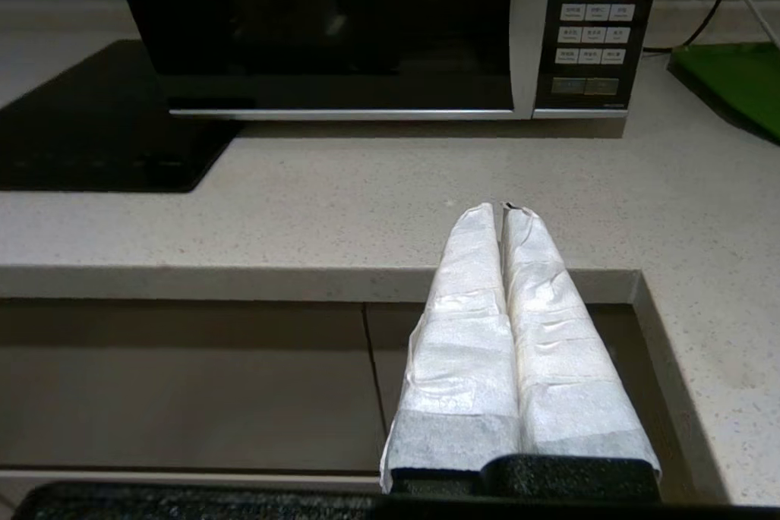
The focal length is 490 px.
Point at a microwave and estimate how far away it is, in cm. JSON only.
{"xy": [277, 46], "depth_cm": 46.7}
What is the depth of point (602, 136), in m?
0.52
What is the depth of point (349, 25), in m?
0.45
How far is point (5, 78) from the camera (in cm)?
68.5
